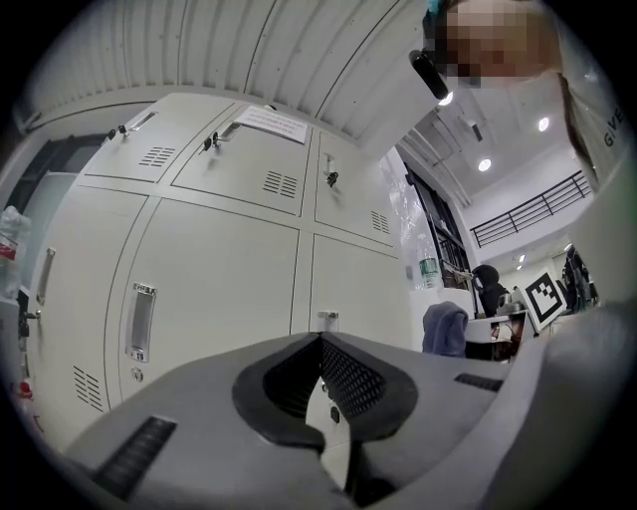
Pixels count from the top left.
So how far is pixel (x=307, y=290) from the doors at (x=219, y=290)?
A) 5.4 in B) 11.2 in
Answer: A
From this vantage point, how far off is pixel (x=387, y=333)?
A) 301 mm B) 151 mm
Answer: A
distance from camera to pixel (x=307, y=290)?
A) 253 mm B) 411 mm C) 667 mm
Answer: A
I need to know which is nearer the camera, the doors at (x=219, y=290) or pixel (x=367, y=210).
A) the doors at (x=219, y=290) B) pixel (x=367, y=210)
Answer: A
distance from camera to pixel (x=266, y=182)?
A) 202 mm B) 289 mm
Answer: B
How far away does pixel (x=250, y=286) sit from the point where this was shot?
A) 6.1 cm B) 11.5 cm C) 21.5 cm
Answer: C
